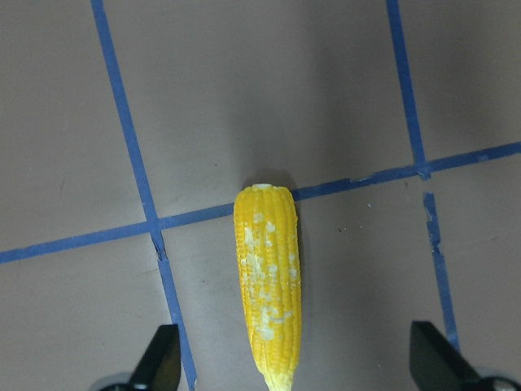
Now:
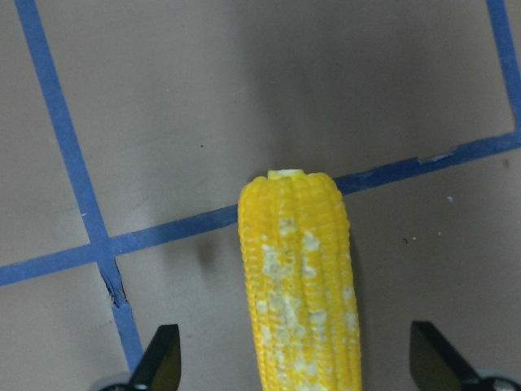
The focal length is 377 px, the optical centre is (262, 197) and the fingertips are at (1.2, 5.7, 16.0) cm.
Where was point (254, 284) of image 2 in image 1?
[240, 249]
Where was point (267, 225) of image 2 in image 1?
[247, 216]
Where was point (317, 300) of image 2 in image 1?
[272, 259]
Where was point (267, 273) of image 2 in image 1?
[246, 243]
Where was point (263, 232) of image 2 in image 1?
[245, 220]
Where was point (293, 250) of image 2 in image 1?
[260, 231]
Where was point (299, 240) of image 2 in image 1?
[264, 226]
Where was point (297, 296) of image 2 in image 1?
[261, 256]
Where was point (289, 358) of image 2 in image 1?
[256, 291]
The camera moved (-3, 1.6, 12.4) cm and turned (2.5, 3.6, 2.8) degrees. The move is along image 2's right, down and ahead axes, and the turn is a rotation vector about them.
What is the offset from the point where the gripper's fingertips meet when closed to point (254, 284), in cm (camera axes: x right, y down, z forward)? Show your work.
In image 1: (240, 249)
Lens distortion: small
Without the rotation = (240, 249) rotated by (-2.5, -3.6, -2.8) degrees = (219, 268)
Parallax in x = 219 - 254 = -35 px
Pixels from centre = 219 - 262 = -43 px
Depth = (focal length * move right - pixels from centre * move ahead) / parallax = (377 * (-3) - (-43) * 12.4) / (-35) = (-1131 - (-533.2)) / (-35) = -597.8 / (-35) = 17.1 cm
Right of the camera = (x - centre x) * depth / focal length = (254 - 262) * 17.1 / 377 = -0.4 cm
Down from the camera = (y - centre y) * depth / focal length = (284 - 197) * 17.1 / 377 = 3.9 cm
From the fingertips = (right, down, depth) - fingertips = (-0.4, 3.9, 17.1) - (1.2, 5.7, 16.0) = (-1.6, -1.8, 1.1) cm
Between the fingers? maybe
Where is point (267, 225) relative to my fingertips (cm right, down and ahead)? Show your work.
In image 1: (247, 216)
Lens distortion: small
Without the rotation = (247, 216) rotated by (-2.5, -3.6, -2.8) degrees = (224, 234)
Parallax in x = 224 - 267 = -43 px
Pixels from centre = 224 - 262 = -38 px
Depth = (focal length * move right - pixels from centre * move ahead) / parallax = (377 * (-3) - (-38) * 12.4) / (-43) = (-1131 - (-471.2)) / (-43) = -659.8 / (-43) = 15.3 cm
Right of the camera = (x - centre x) * depth / focal length = (267 - 262) * 15.3 / 377 = 0.2 cm
Down from the camera = (y - centre y) * depth / focal length = (225 - 197) * 15.3 / 377 = 1.1 cm
From the fingertips = (right, down, depth) - fingertips = (0.2, 1.1, 15.3) - (1.2, 5.7, 16.0) = (-1.0, -4.6, -0.7) cm
Between the fingers? no
